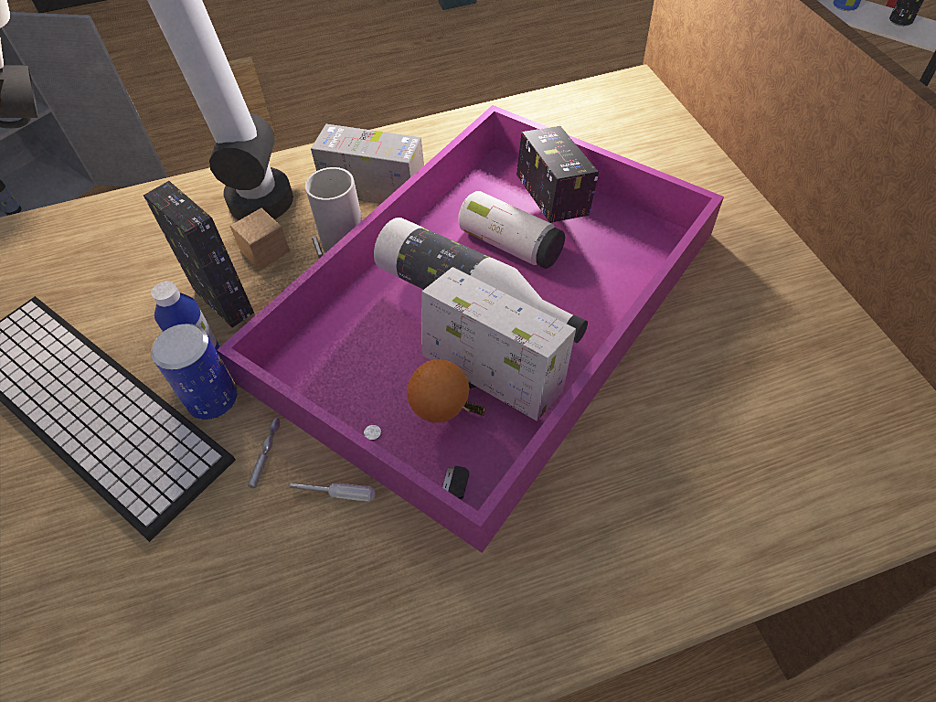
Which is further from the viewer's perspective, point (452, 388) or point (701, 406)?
point (701, 406)

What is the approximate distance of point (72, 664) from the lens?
0.729m

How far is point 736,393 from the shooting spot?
2.932 feet

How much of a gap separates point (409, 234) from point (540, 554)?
17.29 inches

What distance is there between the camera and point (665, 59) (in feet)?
4.136

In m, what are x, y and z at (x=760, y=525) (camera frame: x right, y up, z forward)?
(0.328, -0.196, 0.791)

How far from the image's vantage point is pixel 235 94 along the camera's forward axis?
3.178 feet

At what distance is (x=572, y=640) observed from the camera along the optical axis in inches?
28.57

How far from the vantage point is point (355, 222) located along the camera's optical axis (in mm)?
1022

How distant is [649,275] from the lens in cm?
101.2

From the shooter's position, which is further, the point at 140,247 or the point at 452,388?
the point at 140,247

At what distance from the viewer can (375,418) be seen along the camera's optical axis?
88.8 centimetres

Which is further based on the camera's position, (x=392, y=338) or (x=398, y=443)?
(x=392, y=338)

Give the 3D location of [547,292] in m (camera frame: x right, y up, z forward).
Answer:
(0.112, 0.083, 1.000)

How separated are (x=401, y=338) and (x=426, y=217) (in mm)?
239

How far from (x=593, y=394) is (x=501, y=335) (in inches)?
6.62

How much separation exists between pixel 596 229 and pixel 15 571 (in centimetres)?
87.2
